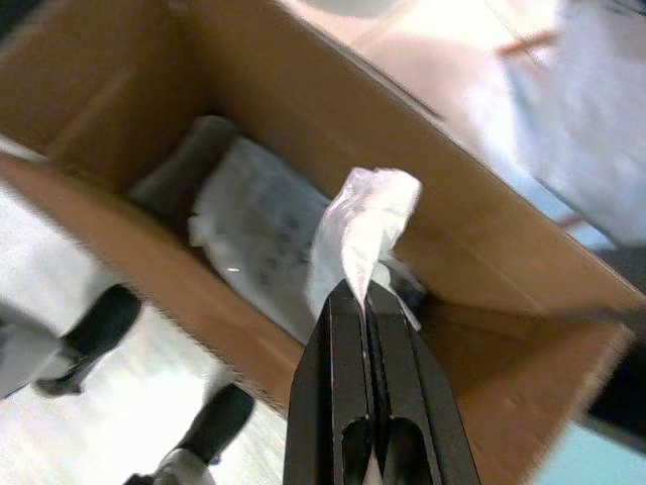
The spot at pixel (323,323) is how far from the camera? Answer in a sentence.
The spot at pixel (323,323) lies at roughly 0.083 metres from the camera.
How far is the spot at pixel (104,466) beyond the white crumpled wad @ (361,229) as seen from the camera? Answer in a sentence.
The offset in depth of the spot at pixel (104,466) relative to the white crumpled wad @ (361,229) is 0.472 metres.
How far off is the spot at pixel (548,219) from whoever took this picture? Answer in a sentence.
The camera depth at the spot at pixel (548,219) is 0.262 metres.
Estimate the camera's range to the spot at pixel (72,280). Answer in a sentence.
Seen from the camera, the spot at pixel (72,280) lies at a depth of 0.602 metres.
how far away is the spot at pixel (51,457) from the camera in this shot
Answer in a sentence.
From the lens, the spot at pixel (51,457) is about 0.570 metres away.
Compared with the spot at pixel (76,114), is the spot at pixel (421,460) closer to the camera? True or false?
true
